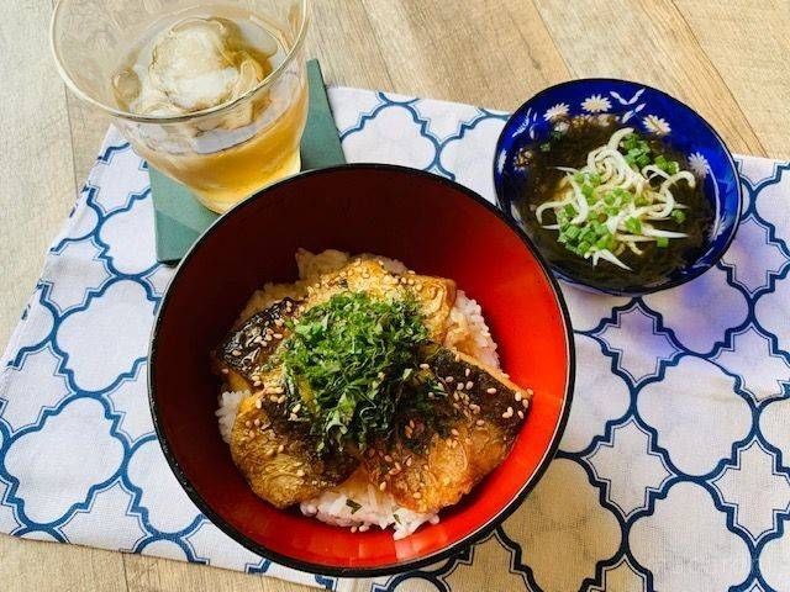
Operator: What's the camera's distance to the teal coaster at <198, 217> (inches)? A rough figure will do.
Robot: 18 in.
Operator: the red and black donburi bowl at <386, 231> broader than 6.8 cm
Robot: Yep.
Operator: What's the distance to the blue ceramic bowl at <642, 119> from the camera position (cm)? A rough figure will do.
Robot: 47 cm.
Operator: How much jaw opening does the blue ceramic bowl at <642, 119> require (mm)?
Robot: 101 mm.
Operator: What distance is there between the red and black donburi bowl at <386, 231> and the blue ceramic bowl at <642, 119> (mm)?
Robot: 124 mm.
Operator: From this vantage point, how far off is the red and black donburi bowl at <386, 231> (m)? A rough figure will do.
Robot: 0.43 m.
